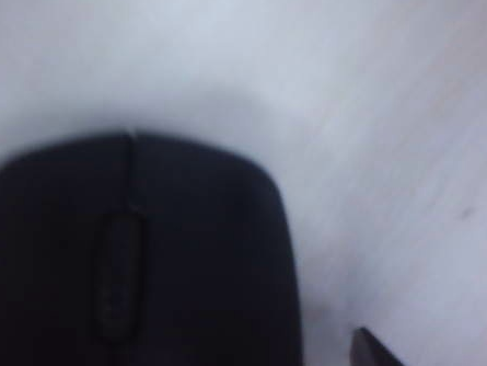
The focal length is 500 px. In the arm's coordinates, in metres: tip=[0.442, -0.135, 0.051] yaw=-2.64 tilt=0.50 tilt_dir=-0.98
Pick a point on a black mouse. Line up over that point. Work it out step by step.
Black mouse: pixel (134, 266)
Where the gripper would land: (159, 335)
Offset right in the picture ≈ -0.005 m
Offset up in the picture ≈ 0.014 m
Picture right, in the arm's axes = (cos(yaw), sin(yaw)) = (cos(-2.64), sin(-2.64)) = (-0.877, -0.481)
Picture up, in the arm's axes = (-sin(yaw), cos(yaw)) = (0.481, -0.877)
Move = offset right · picture right + offset up · picture up = -0.005 · (-0.877, -0.481) + 0.014 · (0.481, -0.877) = (0.011, -0.010) m
Target = tip + move = (0.442, -0.135) + (0.011, -0.010) = (0.453, -0.145) m
Distance to move = √(0.011² + (-0.010)²) = 0.015 m
Lined up to begin with (within 0.02 m)? 0.015 < 0.02, so yes
